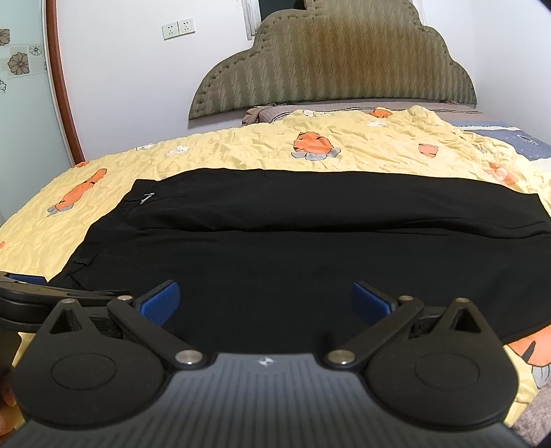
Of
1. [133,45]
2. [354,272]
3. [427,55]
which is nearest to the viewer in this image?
[354,272]

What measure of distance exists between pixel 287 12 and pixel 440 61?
1.108 meters

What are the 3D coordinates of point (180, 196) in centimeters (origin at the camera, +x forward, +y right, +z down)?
(38.0, -14.7, -4.2)

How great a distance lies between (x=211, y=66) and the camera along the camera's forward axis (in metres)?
1.160

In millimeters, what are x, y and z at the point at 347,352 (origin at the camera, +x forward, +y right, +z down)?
(59, 19, 33)

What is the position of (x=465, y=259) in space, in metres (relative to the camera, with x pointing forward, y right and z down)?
(0.219, 0.202, 0.038)

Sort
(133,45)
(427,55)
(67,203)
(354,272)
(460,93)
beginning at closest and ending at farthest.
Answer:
(354,272) < (67,203) < (133,45) < (427,55) < (460,93)

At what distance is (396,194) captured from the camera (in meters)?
0.318

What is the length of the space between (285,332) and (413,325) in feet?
0.422

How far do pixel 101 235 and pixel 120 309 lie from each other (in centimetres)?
33.2

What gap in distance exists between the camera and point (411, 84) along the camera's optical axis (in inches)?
52.83

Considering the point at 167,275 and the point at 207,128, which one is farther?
the point at 207,128

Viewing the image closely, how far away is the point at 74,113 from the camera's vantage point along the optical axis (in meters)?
1.078

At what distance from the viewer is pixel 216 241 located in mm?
288

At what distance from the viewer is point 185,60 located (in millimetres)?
1113

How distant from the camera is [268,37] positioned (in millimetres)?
1094

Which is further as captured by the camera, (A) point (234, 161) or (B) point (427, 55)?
(B) point (427, 55)

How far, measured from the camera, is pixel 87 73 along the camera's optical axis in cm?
98.7

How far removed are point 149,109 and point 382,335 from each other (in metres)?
1.501

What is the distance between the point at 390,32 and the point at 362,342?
174.0 cm

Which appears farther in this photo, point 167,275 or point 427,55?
point 427,55

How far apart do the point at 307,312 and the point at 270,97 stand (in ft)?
4.292

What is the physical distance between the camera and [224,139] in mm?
661
